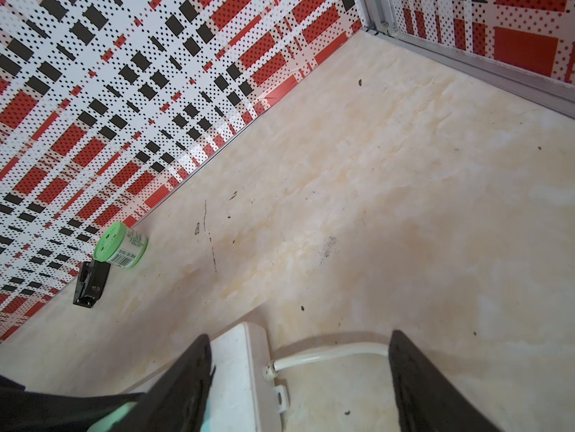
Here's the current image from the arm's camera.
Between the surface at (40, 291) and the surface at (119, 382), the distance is 54.4 centimeters.
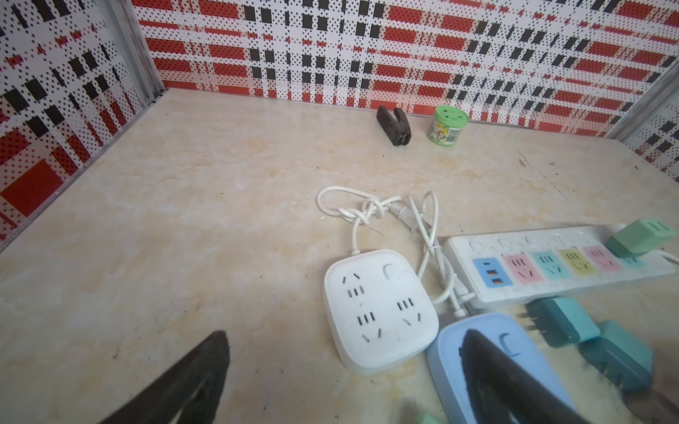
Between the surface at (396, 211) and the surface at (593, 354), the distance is 24.5 centimeters.
